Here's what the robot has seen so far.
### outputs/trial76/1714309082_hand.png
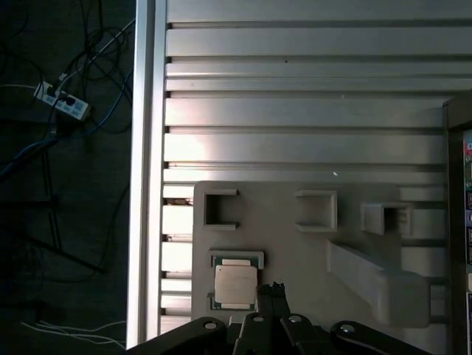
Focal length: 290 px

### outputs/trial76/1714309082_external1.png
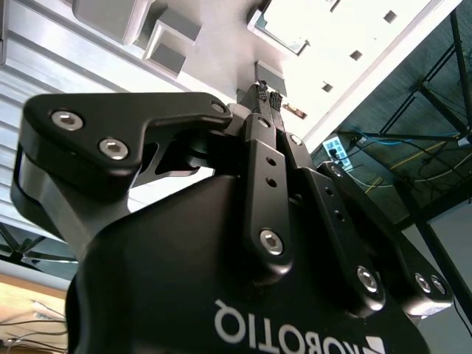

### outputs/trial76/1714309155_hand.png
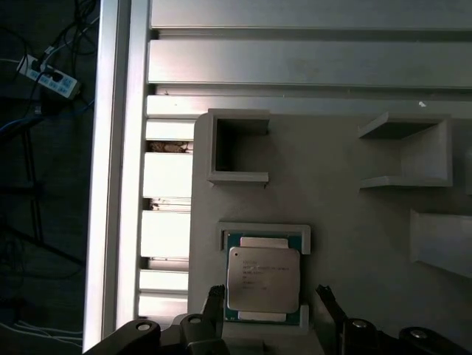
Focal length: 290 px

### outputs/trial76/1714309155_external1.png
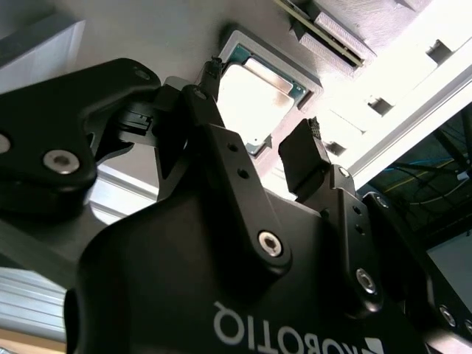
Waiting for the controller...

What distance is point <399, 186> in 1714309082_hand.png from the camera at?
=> 30.7 centimetres
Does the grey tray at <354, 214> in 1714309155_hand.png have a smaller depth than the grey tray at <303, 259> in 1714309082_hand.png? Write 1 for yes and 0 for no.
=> 1
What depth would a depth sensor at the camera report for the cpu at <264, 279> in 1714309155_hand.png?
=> 17.1 centimetres
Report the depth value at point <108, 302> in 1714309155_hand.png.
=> 19.6 centimetres
